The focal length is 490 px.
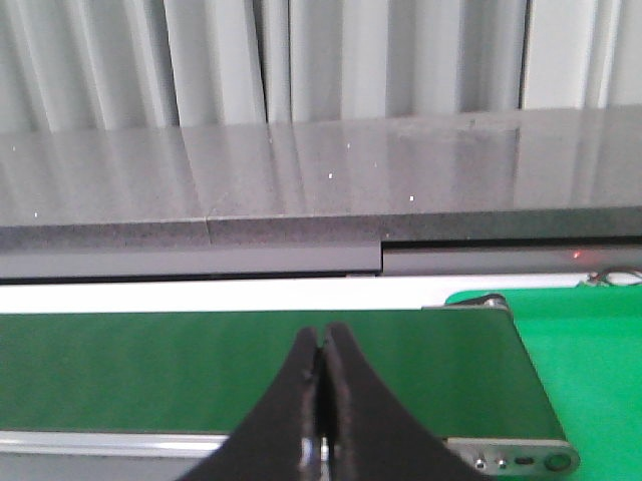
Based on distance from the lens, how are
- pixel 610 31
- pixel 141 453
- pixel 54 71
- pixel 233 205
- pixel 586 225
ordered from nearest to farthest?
1. pixel 141 453
2. pixel 586 225
3. pixel 233 205
4. pixel 610 31
5. pixel 54 71

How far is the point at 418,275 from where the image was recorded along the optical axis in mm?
653

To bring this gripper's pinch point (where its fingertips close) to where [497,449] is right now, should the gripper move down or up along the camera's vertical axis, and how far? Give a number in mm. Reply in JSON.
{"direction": "down", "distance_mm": 105}

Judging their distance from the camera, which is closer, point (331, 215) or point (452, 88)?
point (331, 215)

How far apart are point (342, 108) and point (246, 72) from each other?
0.766 feet

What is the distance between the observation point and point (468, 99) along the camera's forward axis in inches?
45.98

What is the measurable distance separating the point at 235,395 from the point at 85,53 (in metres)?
1.075

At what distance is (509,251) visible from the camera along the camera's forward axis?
62.9cm

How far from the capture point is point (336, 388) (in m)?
0.086

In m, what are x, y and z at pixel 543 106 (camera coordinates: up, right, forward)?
(0.281, 0.518, 1.146)

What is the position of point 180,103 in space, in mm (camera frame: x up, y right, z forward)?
(292, -321, 1157)

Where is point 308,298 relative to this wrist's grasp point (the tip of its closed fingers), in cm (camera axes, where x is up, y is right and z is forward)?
(-5.4, -1.5, 49.2)

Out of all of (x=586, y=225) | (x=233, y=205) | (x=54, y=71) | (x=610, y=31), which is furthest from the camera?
(x=54, y=71)

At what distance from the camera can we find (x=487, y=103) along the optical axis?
3.851ft

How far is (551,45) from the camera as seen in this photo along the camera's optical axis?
108.8 centimetres

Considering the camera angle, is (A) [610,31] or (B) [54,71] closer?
(A) [610,31]

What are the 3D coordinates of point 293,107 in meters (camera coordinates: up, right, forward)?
(0.280, -0.056, 1.141)

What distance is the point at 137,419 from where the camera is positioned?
35.1cm

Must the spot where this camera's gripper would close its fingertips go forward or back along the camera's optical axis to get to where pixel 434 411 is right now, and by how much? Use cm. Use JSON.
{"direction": "forward", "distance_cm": 22.2}

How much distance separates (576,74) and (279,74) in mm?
662

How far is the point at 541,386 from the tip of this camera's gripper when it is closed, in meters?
0.297

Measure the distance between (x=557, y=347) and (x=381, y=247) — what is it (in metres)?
0.233

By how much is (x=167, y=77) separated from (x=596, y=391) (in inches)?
41.64

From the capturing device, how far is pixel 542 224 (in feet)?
1.948

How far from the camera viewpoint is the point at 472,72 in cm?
114.3

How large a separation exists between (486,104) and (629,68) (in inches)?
12.01

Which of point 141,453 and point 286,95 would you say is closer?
point 141,453
